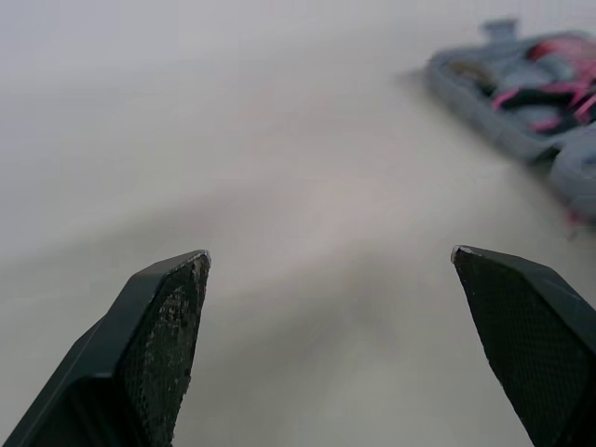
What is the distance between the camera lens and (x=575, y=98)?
0.884 ft

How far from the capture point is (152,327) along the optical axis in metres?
0.064

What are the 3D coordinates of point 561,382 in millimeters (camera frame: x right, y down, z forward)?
(44, 26, 62)

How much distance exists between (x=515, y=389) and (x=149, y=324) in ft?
0.241

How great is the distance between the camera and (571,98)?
271 mm

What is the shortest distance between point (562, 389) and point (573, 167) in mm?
209

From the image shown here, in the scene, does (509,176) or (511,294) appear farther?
(509,176)

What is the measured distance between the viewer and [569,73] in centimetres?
30.4

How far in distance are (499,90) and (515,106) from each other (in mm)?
21

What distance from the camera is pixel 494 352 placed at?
3.28 inches

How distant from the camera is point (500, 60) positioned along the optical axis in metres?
0.310

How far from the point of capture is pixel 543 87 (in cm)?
27.5

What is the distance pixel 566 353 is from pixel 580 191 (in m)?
0.197

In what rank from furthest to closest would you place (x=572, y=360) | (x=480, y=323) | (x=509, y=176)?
1. (x=509, y=176)
2. (x=480, y=323)
3. (x=572, y=360)

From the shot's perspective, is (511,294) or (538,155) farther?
(538,155)

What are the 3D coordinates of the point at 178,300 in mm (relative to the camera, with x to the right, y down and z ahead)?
(-26, 15, 77)

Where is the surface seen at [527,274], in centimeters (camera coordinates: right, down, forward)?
(4.5, 0.9, 7.2)

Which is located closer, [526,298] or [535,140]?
[526,298]

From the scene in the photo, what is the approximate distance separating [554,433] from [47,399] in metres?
0.084

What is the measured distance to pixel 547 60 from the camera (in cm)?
31.6

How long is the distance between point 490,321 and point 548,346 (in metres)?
0.020

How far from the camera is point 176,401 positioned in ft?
0.239

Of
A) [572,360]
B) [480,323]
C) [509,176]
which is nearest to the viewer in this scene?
[572,360]
